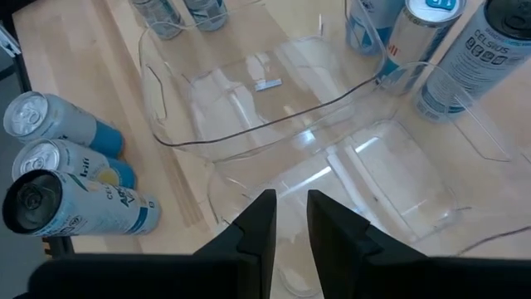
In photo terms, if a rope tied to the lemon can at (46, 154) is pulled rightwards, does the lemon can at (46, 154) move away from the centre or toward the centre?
toward the centre
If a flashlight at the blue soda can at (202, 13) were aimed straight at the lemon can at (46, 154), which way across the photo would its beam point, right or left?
left
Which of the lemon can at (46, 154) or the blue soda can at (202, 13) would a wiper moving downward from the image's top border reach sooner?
the blue soda can
